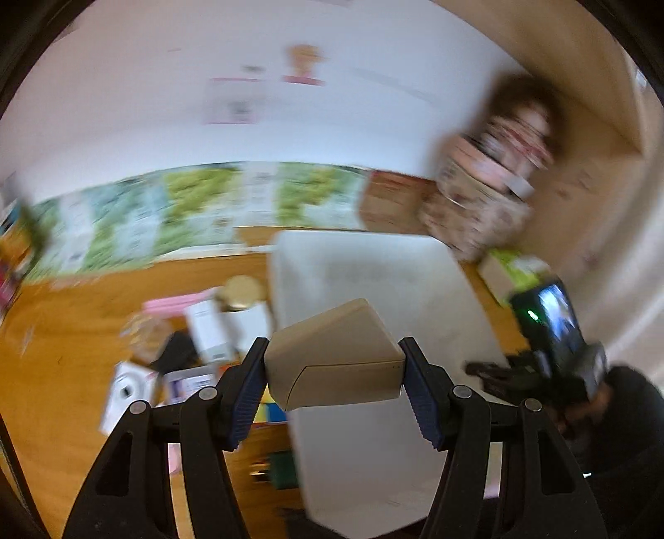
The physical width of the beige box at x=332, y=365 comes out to 5.6cm.
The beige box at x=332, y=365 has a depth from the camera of 9.8cm.
